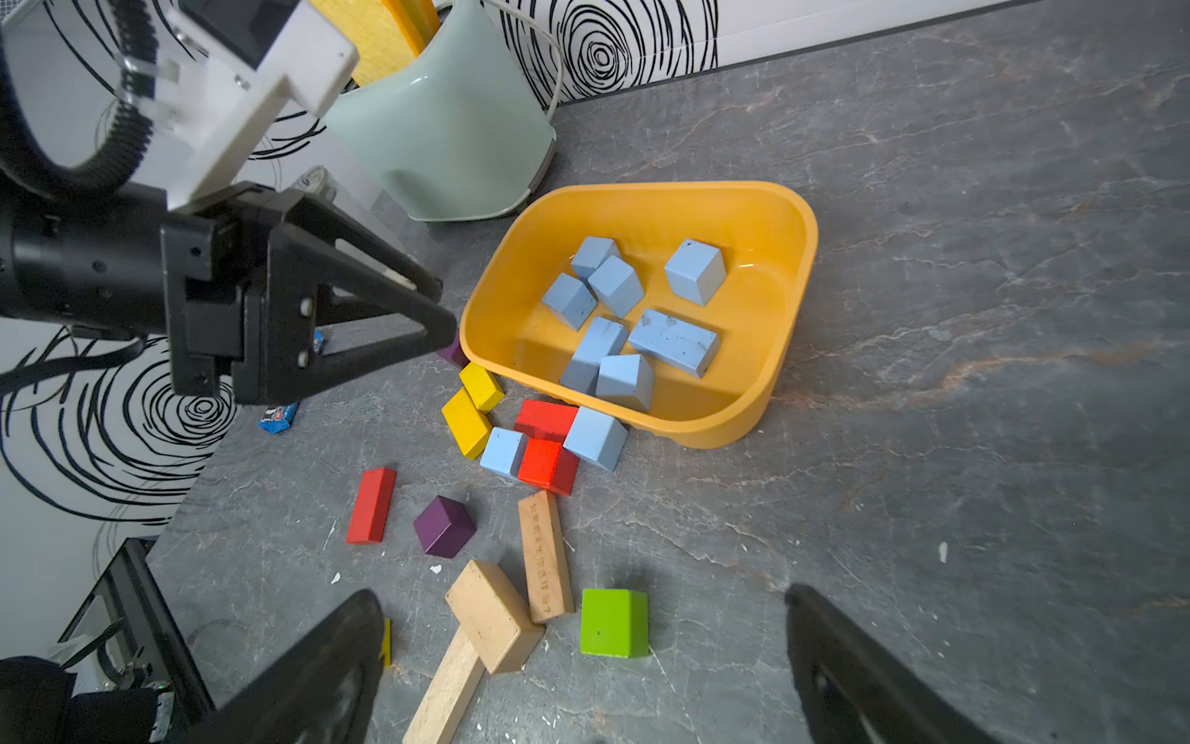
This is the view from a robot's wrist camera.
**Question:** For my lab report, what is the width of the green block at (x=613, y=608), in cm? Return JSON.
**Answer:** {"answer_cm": 3.7}

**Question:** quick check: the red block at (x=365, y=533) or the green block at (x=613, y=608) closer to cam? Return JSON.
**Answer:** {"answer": "green block"}

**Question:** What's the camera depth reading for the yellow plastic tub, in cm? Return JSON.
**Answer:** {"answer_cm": 28.3}

